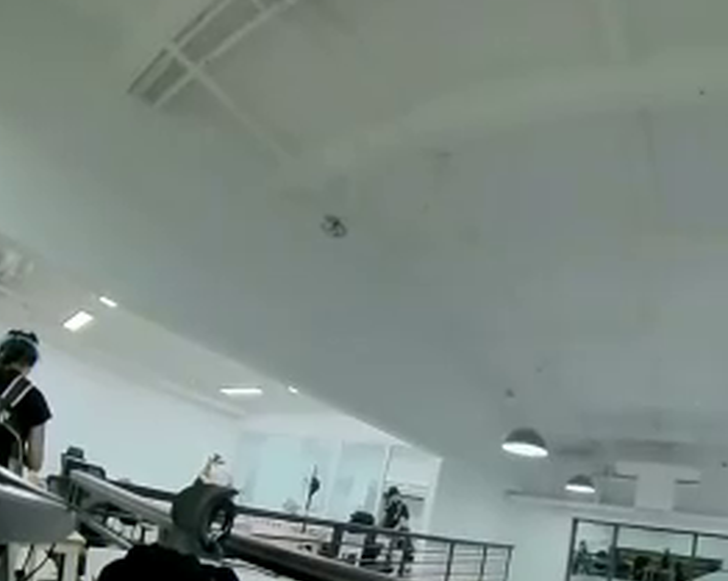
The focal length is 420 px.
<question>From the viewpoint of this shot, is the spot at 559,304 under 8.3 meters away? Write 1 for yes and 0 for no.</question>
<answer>1</answer>
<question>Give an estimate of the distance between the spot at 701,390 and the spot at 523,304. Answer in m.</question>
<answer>2.22</answer>
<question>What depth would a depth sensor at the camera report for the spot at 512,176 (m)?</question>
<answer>2.84</answer>
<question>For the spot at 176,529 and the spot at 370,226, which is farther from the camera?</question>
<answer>spot at 370,226</answer>
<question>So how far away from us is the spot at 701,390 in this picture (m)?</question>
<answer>3.40</answer>
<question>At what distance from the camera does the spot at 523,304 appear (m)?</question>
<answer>3.69</answer>
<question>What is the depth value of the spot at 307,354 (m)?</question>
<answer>3.76</answer>
